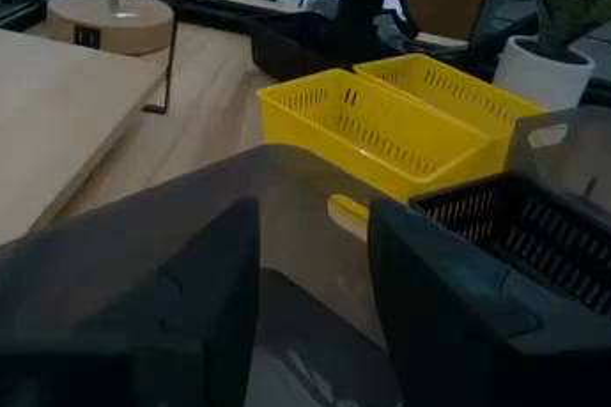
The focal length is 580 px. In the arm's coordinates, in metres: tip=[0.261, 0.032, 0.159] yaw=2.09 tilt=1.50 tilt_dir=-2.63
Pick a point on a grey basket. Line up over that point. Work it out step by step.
Grey basket: pixel (312, 186)
Where the gripper would land: below the image
Offset right in the image ≈ 0.033 m
Offset up in the image ≈ 0.222 m
Image right, in the arm's axes = (cos(yaw), sin(yaw)) = (cos(2.09), sin(2.09)) = (-0.496, 0.868)
Image up, in the arm's axes = (-sin(yaw), cos(yaw)) = (-0.868, -0.496)
Move = offset right × image right + offset up × image up = 0.033 × (-0.496, 0.868) + 0.222 × (-0.868, -0.496) = (-0.209, -0.081) m
Goal = tip + move = (0.261, 0.032) + (-0.209, -0.081) = (0.052, -0.049) m
Distance to move = √((-0.209)² + (-0.081)²) = 0.224 m
Lined up already (within 0.02 m)? 0.224 ≥ 0.02, so no
